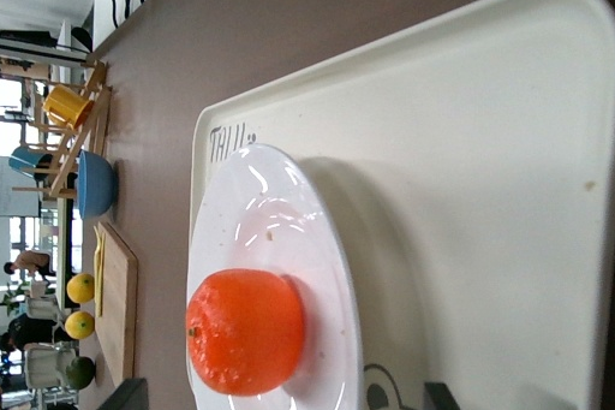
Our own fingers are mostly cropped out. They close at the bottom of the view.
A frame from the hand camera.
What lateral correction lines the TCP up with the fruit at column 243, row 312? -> From here, 2.9 cm left.
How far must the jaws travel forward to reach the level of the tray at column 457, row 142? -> Still 3.4 cm.
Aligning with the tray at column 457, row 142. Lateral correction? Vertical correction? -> 6.7 cm right and 8.9 cm up to line up with the tray at column 457, row 142.
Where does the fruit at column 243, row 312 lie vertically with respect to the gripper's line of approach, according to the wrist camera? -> Go 0.3 cm up.
